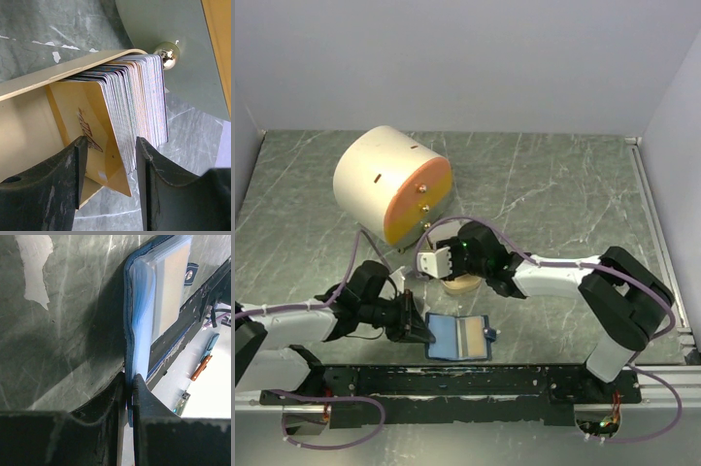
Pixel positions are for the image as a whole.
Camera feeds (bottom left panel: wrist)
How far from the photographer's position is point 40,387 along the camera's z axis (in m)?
0.130

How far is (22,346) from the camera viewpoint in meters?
0.106

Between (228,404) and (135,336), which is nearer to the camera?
(135,336)

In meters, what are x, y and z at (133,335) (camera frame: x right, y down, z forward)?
(0.012, -0.009, 0.134)

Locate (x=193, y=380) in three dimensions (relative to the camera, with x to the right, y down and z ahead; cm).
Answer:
(28.0, 10.6, 71.4)

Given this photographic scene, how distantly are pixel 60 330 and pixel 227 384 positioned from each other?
0.949 m

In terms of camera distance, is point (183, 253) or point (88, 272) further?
point (183, 253)

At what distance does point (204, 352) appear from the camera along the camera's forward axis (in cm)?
68.3

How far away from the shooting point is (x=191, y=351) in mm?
496

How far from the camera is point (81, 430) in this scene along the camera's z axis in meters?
0.043

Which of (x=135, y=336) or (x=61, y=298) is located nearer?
(x=61, y=298)

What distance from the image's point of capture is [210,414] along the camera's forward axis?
31.29 inches

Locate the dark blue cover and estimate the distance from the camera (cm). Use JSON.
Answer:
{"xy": [130, 341], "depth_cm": 13.4}

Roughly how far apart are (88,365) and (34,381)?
45 millimetres

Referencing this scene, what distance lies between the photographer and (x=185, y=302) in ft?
0.942

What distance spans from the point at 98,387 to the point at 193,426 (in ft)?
0.530

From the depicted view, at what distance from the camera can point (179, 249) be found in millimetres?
160

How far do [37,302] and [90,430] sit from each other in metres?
0.076
